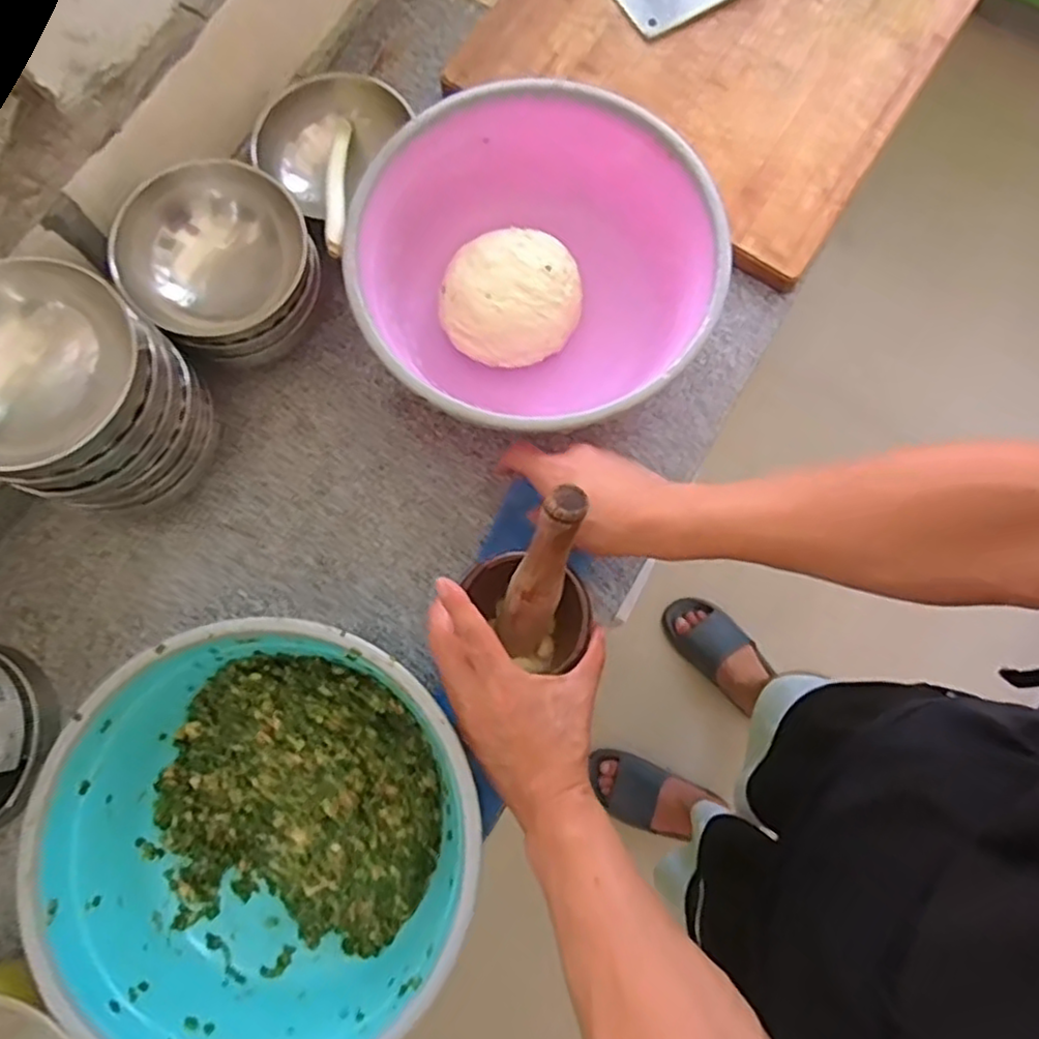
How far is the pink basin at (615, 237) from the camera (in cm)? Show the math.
Endpoints: (340, 259), (730, 259)
Actual size ≈ 33.3 cm
Apparent size = 730 - 340 = 390 px
Focal length ≈ 710 px
Depth = focal length * actual size / apparent size = 710 * 33.3 / 390 = 60.6 cm
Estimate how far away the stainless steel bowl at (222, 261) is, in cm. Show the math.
Endpoints: (107, 242), (312, 242)
Actual size ≈ 16.2 cm
Apparent size = 312 - 107 = 205 px
Depth = focal length * actual size / apparent size = 710 * 16.2 / 205 = 56.1 cm
